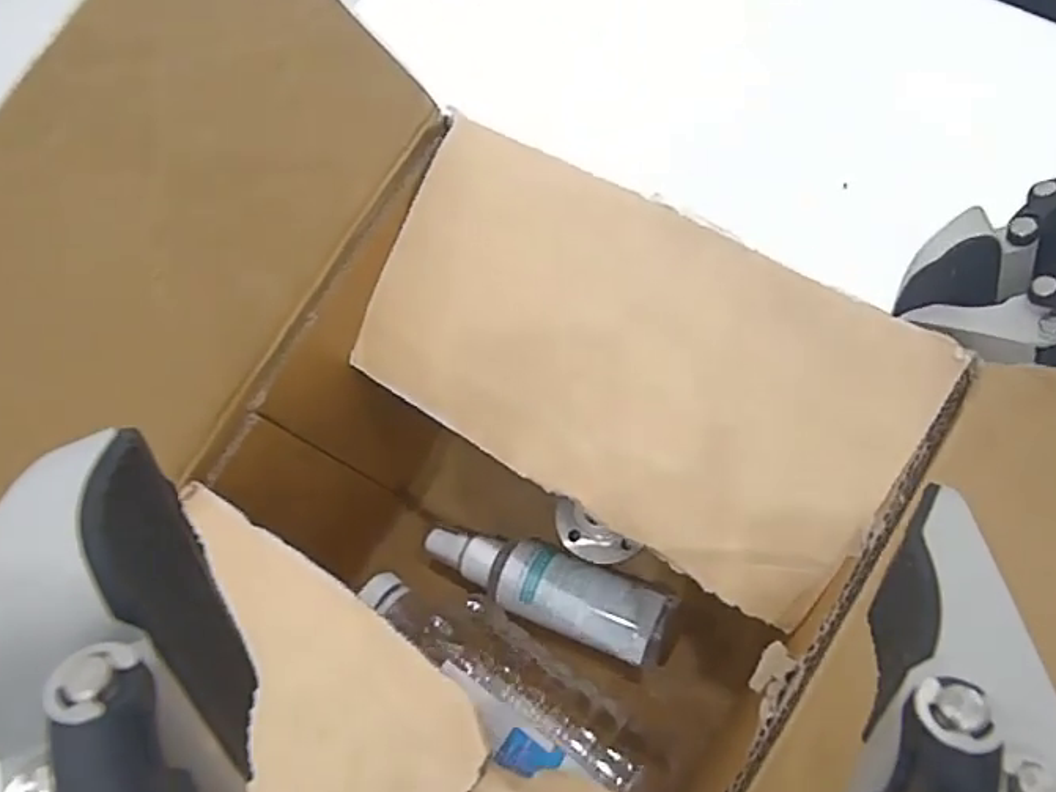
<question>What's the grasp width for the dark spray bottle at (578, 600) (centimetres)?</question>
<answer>About 4.1 cm</answer>
